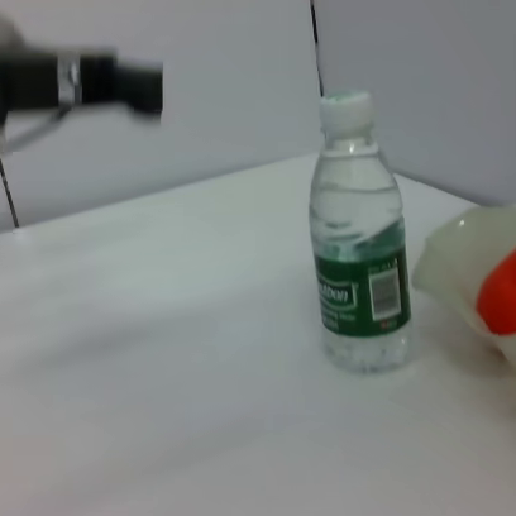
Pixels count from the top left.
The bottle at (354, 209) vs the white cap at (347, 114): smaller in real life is the white cap.
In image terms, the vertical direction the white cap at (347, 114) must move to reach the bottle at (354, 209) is down.
